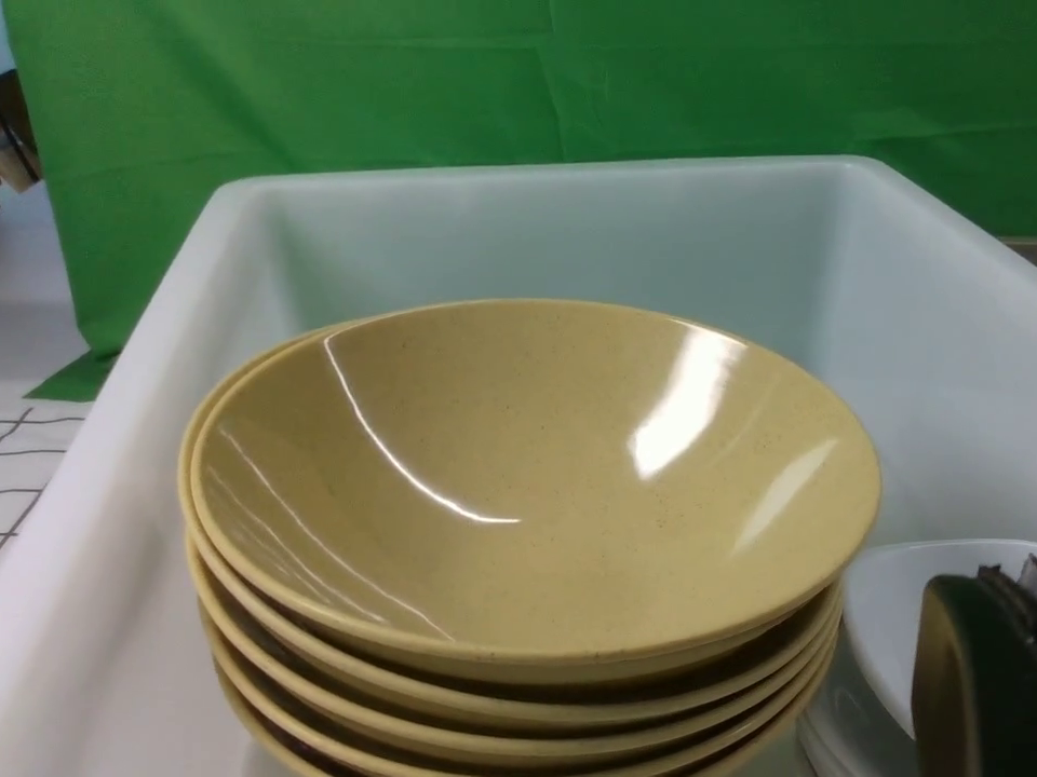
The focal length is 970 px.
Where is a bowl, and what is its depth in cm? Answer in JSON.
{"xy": [539, 487], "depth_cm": 40.7}
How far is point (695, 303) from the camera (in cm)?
61.0
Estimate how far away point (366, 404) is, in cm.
38.3
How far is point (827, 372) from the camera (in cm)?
62.2
